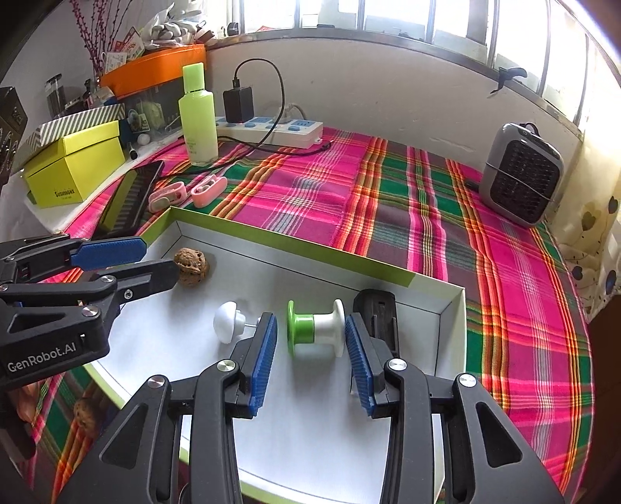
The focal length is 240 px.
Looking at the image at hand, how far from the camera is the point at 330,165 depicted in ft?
0.983

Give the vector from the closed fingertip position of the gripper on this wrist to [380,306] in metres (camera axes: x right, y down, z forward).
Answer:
(0.043, -0.008, 0.012)

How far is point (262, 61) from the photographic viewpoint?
40.3 cm

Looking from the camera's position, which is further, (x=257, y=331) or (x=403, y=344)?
(x=403, y=344)

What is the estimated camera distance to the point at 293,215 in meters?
0.229

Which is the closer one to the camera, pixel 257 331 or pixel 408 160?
pixel 257 331

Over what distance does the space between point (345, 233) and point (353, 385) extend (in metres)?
0.131

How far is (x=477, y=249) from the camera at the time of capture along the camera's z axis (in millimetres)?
212

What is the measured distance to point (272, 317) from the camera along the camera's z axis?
4.44 inches

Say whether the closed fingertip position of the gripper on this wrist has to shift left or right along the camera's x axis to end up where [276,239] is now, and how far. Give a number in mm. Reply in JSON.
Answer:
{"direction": "left", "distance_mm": 23}

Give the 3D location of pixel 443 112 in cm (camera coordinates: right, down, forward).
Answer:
(27.9, -30.6, 36.4)

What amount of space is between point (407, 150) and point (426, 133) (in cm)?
11.6

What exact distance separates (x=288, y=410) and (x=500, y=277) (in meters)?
0.227

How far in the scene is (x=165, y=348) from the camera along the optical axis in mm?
137

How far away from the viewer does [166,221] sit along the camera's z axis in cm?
18.3

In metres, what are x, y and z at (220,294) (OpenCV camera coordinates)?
(-0.065, 0.025, 0.168)

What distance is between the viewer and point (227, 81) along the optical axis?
0.455 meters

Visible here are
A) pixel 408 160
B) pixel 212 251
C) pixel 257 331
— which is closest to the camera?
pixel 257 331

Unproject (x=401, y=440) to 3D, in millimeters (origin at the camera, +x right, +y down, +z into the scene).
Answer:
(24, 47, 45)

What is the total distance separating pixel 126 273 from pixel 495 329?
25.7 centimetres

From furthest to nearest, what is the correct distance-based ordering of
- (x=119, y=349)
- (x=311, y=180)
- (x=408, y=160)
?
(x=408, y=160)
(x=311, y=180)
(x=119, y=349)

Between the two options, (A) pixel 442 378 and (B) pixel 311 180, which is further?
(B) pixel 311 180

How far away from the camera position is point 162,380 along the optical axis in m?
0.063

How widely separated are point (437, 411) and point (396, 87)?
20.69 inches

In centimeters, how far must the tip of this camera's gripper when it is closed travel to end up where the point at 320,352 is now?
2.6

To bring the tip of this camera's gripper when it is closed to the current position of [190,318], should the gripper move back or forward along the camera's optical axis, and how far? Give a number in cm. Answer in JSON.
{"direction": "forward", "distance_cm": 2.5}

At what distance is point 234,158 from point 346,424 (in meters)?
0.342
